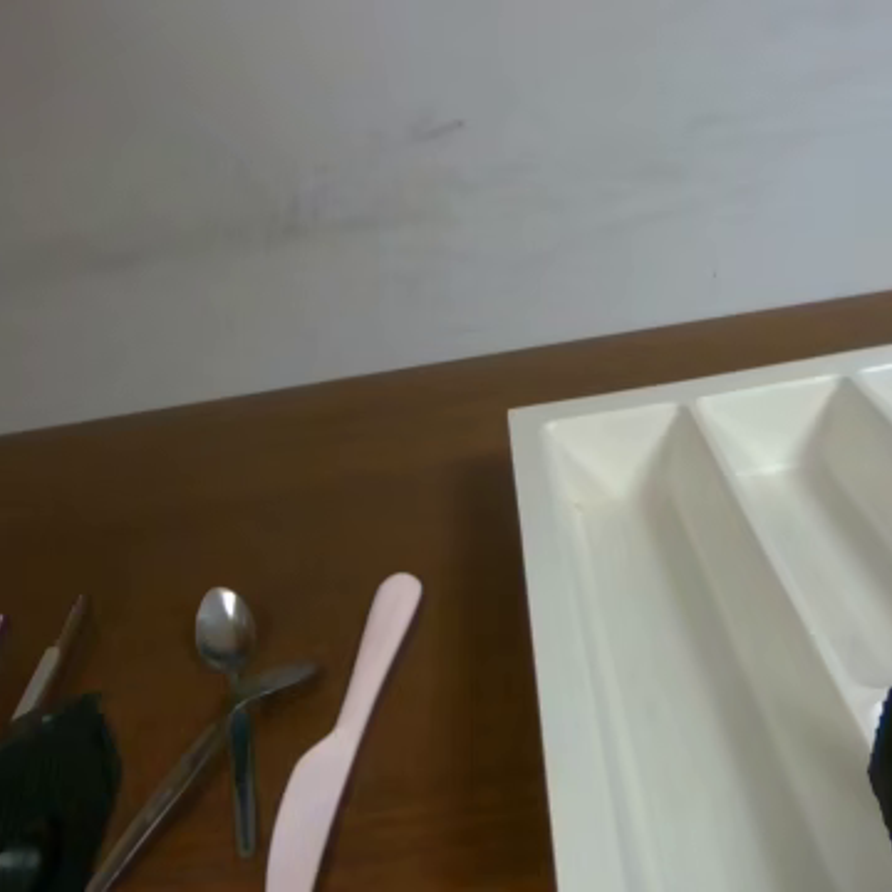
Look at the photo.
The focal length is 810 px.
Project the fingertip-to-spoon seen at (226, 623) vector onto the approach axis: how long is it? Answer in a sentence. In the pointing direction, the distance still to close between the jaws and the spoon seen at (226, 623) is 0.22 m.
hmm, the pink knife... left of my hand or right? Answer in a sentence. In this image, the pink knife sits on the gripper's left.
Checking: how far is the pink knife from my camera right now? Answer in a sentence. Looking through the camera, the pink knife is about 0.30 m away.
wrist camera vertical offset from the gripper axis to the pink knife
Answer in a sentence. In the end effector frame, the vertical misalignment between the approach axis and the pink knife is 0.18 m down.
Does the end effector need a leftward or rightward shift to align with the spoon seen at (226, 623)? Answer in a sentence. In the photo, the spoon seen at (226, 623) is found to the left of the gripper.
